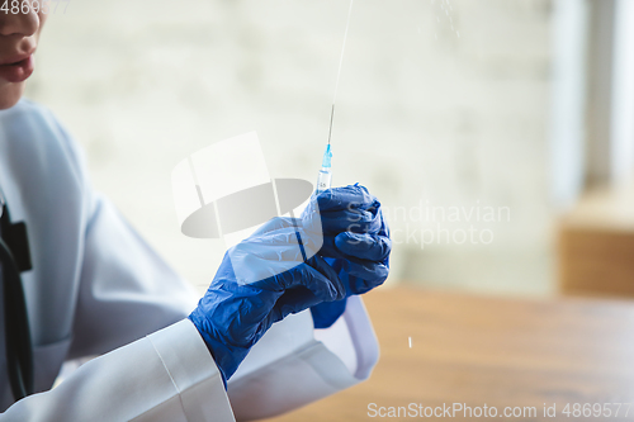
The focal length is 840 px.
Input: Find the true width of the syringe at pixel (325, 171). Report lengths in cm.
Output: Approx. 1.2cm.
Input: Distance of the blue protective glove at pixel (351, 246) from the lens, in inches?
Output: Approx. 33.7in.
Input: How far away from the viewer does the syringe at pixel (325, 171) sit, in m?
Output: Approx. 0.889m.
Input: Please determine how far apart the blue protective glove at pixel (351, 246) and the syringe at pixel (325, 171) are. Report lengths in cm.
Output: Approx. 8.8cm.
